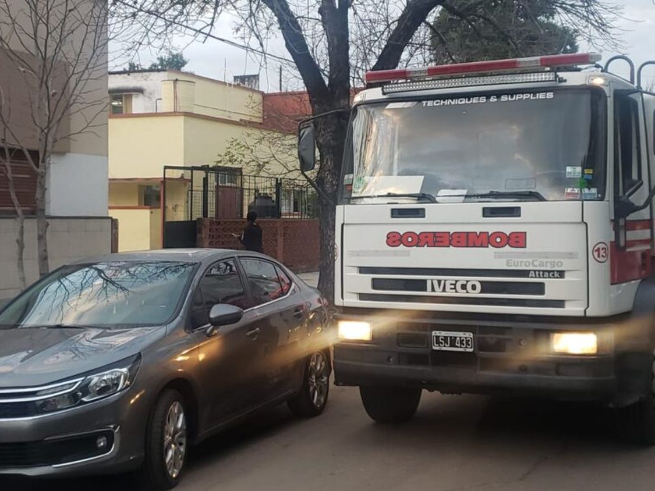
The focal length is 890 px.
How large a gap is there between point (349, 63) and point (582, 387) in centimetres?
907

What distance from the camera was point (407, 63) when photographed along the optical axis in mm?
16290

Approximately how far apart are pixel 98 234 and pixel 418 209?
1165cm

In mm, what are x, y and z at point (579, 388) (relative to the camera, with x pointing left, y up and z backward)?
(-1699, -966, -6104)

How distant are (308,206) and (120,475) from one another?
18.4 metres

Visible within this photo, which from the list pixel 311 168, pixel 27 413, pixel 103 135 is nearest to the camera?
pixel 27 413

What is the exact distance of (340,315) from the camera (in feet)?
22.9

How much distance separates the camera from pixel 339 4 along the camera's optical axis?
521 inches

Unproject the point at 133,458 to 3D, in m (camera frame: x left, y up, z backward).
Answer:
(1.22, -1.34, -5.56)

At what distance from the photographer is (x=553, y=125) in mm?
6461

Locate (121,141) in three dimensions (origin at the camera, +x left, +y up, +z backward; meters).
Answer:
(6.22, 3.15, -26.79)

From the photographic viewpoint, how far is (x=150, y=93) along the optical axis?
32826mm

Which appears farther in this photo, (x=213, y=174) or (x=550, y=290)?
(x=213, y=174)

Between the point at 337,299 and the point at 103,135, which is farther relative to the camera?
the point at 103,135

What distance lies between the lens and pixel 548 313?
20.4ft

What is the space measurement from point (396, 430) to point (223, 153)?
20033mm

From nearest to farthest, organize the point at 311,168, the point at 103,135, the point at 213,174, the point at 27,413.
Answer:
the point at 27,413 < the point at 311,168 < the point at 103,135 < the point at 213,174

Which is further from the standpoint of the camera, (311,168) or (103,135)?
(103,135)

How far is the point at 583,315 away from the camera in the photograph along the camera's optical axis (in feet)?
20.1

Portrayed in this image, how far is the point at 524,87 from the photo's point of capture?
21.7 ft

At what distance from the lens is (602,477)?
6.25m

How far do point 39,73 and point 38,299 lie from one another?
14.3ft

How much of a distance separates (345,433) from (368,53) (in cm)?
922
